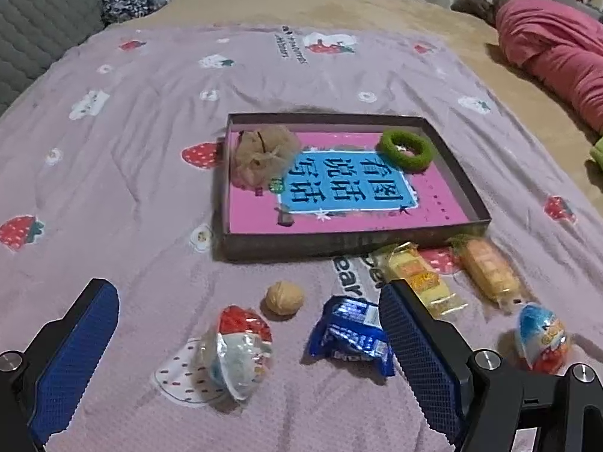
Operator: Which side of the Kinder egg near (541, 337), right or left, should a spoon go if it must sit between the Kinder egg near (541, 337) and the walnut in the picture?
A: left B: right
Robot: A
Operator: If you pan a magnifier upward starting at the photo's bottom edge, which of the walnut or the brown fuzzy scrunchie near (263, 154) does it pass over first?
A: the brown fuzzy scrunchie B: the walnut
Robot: B
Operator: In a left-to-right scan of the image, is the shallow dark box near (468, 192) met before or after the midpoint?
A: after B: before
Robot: A
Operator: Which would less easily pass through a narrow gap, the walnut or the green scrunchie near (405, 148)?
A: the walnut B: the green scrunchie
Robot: B
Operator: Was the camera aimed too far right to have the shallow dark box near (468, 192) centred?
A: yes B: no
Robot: B
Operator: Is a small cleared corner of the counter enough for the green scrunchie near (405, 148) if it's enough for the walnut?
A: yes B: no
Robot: B
